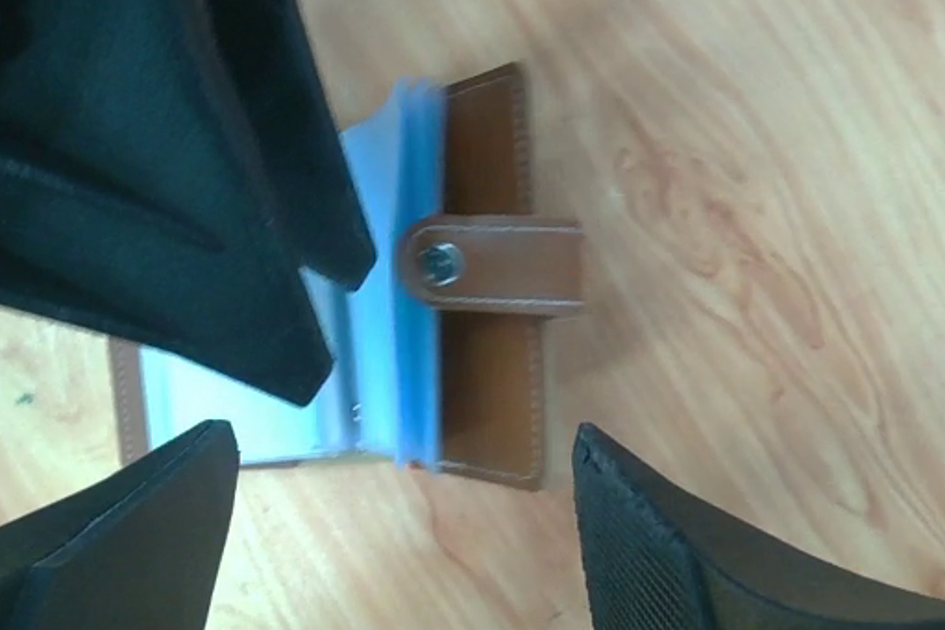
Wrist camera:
> How far must the end effector move forward until its tips are level with the card holder located at (481, 259)? Answer in centimeters.
Approx. 4.5 cm.
> Is the card holder located at (481, 259) leftwards compared to the claw? Write 1 for yes and 0 for no.
0
